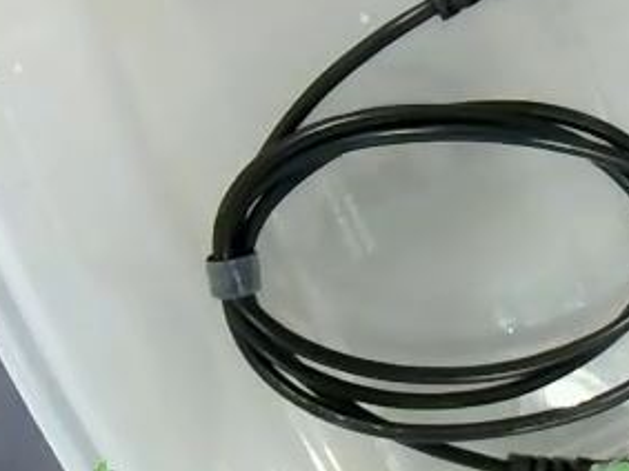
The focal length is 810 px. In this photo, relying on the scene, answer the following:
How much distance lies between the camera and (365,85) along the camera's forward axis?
0.888 ft

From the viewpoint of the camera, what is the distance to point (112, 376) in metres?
0.20

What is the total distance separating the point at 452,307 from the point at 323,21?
0.11m

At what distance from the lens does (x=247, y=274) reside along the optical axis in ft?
0.85

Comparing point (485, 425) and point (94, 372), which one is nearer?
point (94, 372)

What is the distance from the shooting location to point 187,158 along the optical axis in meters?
0.28

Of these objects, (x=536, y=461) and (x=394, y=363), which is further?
(x=394, y=363)

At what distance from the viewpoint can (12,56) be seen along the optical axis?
217 mm

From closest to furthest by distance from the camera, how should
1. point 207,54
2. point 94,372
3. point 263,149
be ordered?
point 94,372 → point 263,149 → point 207,54

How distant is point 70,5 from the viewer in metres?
0.26

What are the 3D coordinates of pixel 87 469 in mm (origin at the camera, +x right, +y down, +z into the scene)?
(-54, 54, 178)

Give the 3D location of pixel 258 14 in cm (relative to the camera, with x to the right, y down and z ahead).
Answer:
(-2.0, -7.6, 27.1)

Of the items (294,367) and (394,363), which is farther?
(394,363)

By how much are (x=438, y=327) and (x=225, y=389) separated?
0.08m

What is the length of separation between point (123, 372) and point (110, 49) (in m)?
0.12

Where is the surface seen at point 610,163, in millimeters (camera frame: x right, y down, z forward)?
(93, -24, 242)

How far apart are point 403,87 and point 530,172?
0.171ft

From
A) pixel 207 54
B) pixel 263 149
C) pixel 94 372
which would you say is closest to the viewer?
pixel 94 372

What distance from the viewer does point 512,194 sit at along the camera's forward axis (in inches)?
10.70

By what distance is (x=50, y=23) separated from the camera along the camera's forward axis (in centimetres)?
24.8

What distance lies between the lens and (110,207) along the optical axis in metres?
0.24

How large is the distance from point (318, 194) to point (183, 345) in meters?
0.07

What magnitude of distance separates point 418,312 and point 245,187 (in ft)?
0.26
